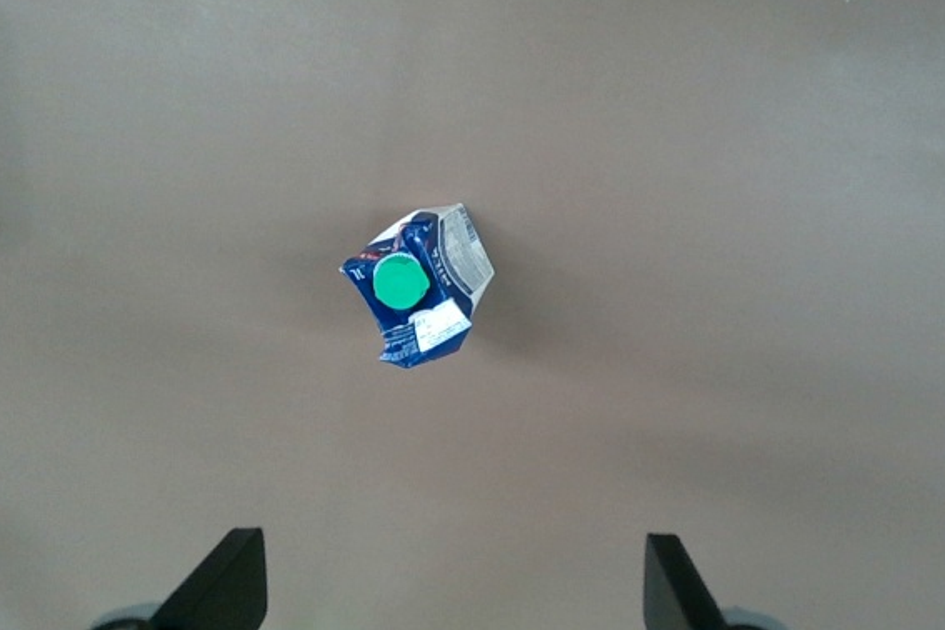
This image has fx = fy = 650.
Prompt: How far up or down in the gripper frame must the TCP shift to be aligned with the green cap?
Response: 5.2 cm up.

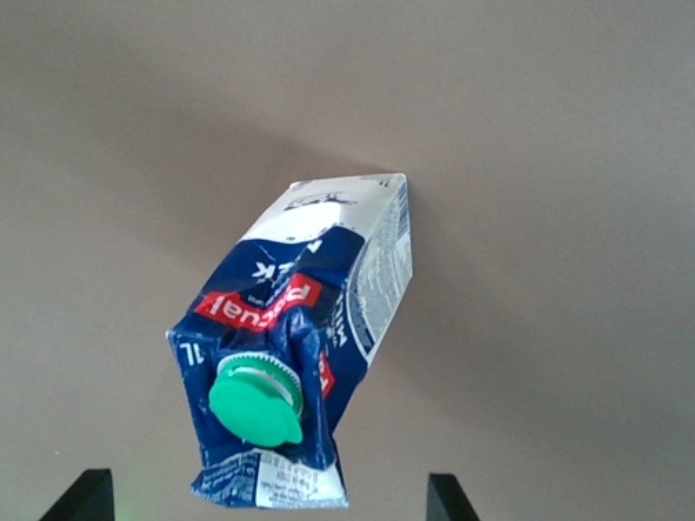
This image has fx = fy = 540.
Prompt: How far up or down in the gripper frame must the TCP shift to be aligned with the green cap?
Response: 2.4 cm up.

